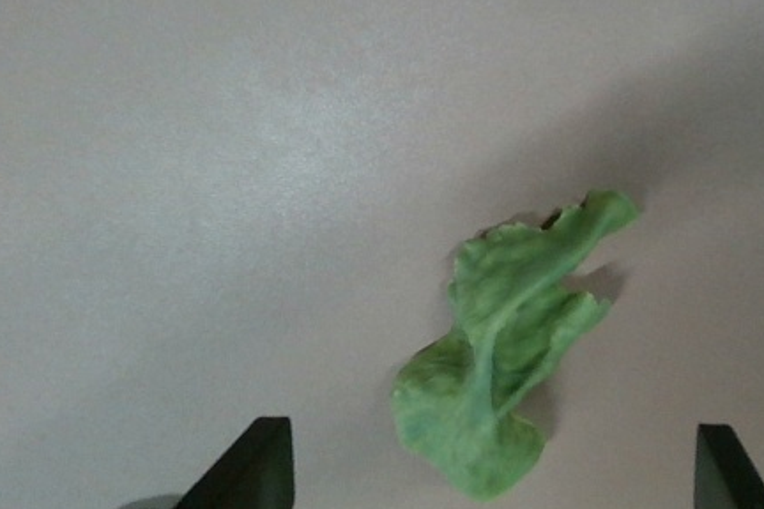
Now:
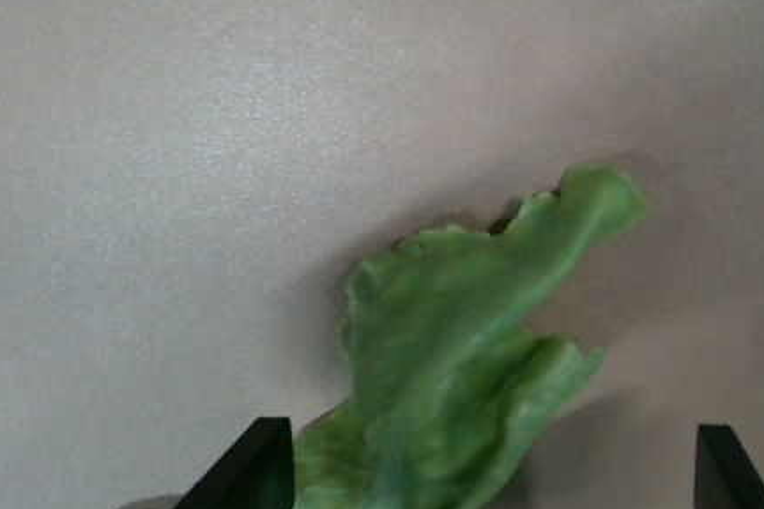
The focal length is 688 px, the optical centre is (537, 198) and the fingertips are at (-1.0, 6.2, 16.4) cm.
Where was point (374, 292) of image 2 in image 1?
[473, 262]
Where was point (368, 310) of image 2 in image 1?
[470, 271]
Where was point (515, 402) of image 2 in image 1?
[555, 327]
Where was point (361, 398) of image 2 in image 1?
[468, 321]
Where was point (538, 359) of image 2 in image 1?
[569, 304]
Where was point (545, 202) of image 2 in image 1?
[575, 211]
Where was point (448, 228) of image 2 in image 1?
[516, 225]
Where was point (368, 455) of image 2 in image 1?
[472, 352]
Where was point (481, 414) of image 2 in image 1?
[534, 337]
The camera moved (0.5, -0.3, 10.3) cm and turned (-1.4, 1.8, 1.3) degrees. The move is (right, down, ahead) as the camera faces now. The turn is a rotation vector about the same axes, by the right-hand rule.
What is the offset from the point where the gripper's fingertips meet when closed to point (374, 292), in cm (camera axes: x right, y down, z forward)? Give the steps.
Same point in image 1: (473, 262)
Lens distortion: small
Corrected for the turn = (473, 262) rotated by (1.4, -1.8, -1.3) degrees = (453, 247)
Parallax in x = 453 - 374 = 79 px
Pixels from centre = 453 - 537 = -84 px
Depth = (focal length * move right - pixels from centre * move ahead) / parallax = (688 * 0.5 - (-84) * 10.3) / 79 = (344 - (-865.2)) / 79 = 1209.2 / 79 = 15.3 cm
Right of the camera = (x - centre x) * depth / focal length = (374 - 537) * 15.3 / 688 = -3.6 cm
Down from the camera = (y - centre y) * depth / focal length = (292 - 198) * 15.3 / 688 = 2.1 cm
Offset = (right, down, depth) - fingertips = (-3.6, 2.1, 15.3) - (-1.0, 6.2, 16.4) = (-2.6, -4.1, -1.1) cm
Would closing now pinch that exact spot? no
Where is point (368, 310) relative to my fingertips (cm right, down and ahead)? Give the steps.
Same point in image 1: (470, 271)
Lens distortion: small
Corrected for the turn = (470, 271) rotated by (1.4, -1.8, -1.3) degrees = (450, 256)
Parallax in x = 450 - 368 = 82 px
Pixels from centre = 450 - 537 = -87 px
Depth = (focal length * move right - pixels from centre * move ahead) / parallax = (688 * 0.5 - (-87) * 10.3) / 82 = (344 - (-896.1)) / 82 = 1240.1 / 82 = 15.1 cm
Right of the camera = (x - centre x) * depth / focal length = (368 - 537) * 15.1 / 688 = -3.7 cm
Down from the camera = (y - centre y) * depth / focal length = (310 - 198) * 15.1 / 688 = 2.5 cm
Offset = (right, down, depth) - fingertips = (-3.7, 2.5, 15.1) - (-1.0, 6.2, 16.4) = (-2.7, -3.7, -1.3) cm
Would closing now pinch that exact spot? no
